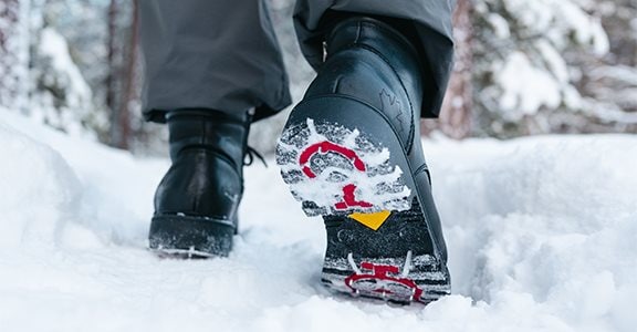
- the yellow triangle on sole at (372, 218) length estimate: 0.03 m.
- the yellow triangle on sole at (372, 218) observed depth: 0.64 m.
